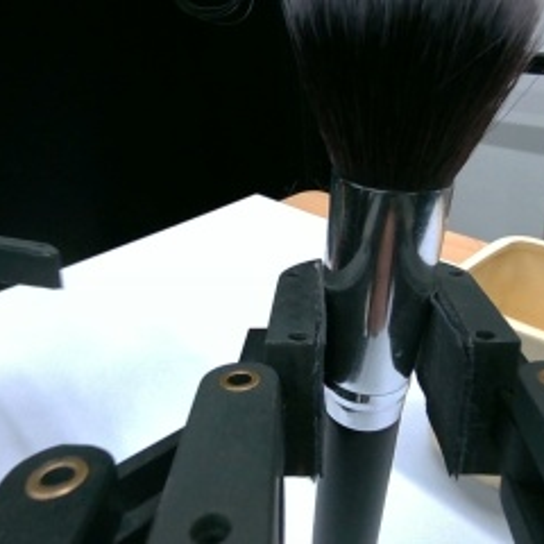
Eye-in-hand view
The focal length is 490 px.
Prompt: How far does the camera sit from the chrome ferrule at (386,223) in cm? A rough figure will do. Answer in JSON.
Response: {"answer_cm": 8}

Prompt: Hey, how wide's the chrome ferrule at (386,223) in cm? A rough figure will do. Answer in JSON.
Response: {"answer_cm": 2}

